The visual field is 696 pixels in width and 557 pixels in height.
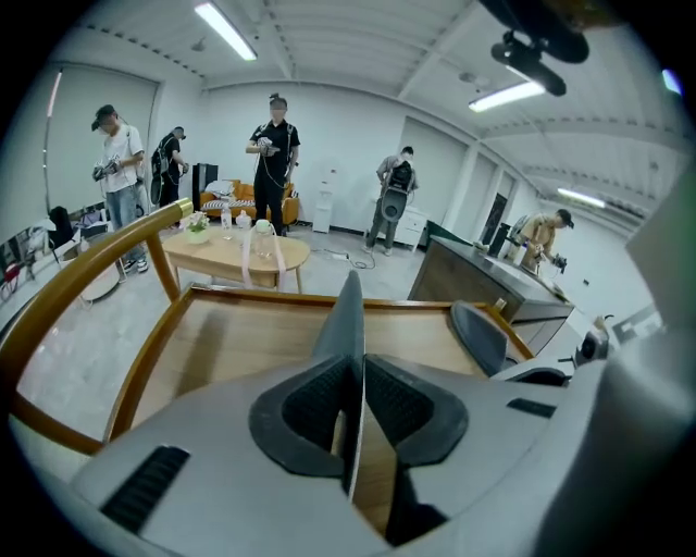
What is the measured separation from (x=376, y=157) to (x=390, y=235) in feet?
5.060

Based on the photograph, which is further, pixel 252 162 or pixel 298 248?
pixel 252 162

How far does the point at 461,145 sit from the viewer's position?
2515mm

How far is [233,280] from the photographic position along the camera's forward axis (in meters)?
0.733

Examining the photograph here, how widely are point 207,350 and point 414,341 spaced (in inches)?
11.45

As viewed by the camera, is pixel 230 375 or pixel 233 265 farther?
pixel 233 265

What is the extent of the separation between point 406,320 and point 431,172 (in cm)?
364.3

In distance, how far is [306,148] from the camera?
2392 mm

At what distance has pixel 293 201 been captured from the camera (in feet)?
8.600

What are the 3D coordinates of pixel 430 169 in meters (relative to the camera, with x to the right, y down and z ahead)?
(1.553, -2.142, 2.770)

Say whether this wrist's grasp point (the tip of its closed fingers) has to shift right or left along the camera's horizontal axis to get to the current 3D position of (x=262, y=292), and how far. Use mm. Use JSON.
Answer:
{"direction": "left", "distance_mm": 150}

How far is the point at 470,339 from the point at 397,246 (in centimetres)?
304.2

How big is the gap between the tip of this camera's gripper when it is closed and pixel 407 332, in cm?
17.2

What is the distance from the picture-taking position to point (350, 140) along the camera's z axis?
240.0 cm

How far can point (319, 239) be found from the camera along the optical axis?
8.305 ft

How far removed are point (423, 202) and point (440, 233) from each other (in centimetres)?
80.9

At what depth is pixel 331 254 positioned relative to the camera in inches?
84.97

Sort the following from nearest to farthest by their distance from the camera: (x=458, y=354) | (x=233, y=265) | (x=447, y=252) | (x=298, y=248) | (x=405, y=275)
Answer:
(x=458, y=354), (x=447, y=252), (x=233, y=265), (x=298, y=248), (x=405, y=275)

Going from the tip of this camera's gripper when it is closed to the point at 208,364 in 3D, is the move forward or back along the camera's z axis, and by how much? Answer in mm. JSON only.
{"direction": "forward", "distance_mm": 29}

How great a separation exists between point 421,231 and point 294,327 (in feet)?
10.147

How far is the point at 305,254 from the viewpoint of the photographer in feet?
3.073

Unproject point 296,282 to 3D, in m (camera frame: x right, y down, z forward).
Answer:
(-0.509, 0.056, 1.451)

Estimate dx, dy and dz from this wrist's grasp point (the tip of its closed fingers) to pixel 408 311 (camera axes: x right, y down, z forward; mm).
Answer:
(97, 13, 186)

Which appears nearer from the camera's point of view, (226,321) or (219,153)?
(226,321)

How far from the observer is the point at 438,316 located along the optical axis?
11.86 inches

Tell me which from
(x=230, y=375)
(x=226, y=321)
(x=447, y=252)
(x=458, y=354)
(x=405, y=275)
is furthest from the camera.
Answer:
(x=405, y=275)

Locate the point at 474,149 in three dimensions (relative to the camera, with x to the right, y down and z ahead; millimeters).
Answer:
(2550, -2646, 2438)
